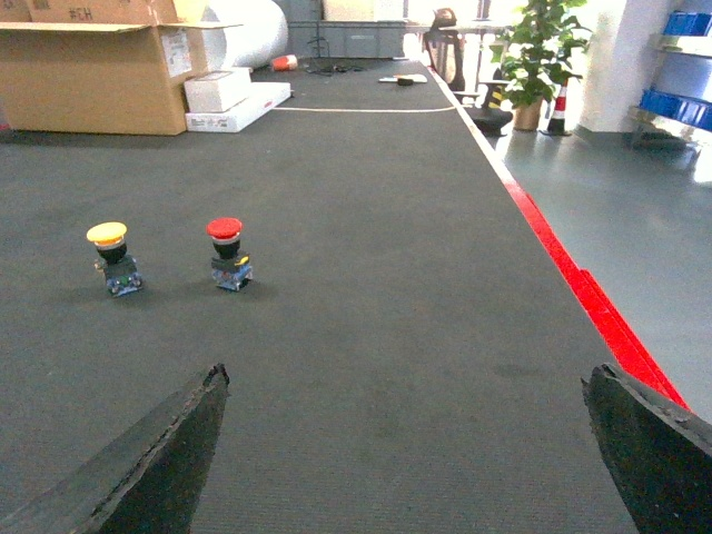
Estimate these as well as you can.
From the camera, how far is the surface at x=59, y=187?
Approx. 82.6 cm.
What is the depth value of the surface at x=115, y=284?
Approx. 50.4 cm.
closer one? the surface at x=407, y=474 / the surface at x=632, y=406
The surface at x=632, y=406.
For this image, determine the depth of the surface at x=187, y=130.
Approx. 117.6 cm.
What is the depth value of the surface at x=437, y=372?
Approx. 41.2 cm.
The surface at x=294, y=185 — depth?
Approx. 84.6 cm.
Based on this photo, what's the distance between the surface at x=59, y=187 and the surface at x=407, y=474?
Approx. 83.9 cm.
